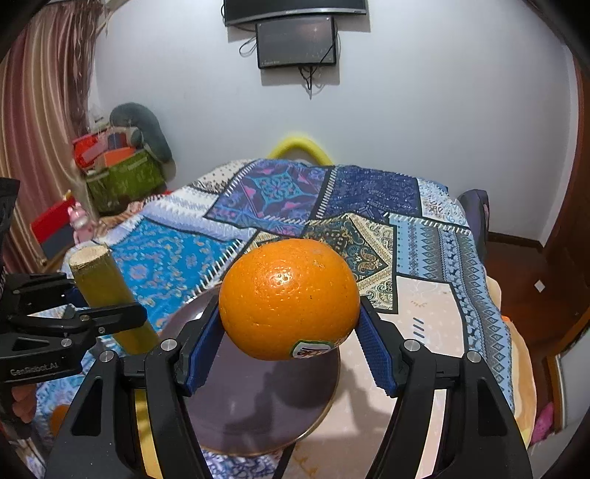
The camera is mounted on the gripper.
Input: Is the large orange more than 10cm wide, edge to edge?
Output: no
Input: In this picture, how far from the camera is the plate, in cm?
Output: approximately 16.1cm
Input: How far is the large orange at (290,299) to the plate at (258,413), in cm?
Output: approximately 15.2cm
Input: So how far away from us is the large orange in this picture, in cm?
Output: approximately 8.5cm
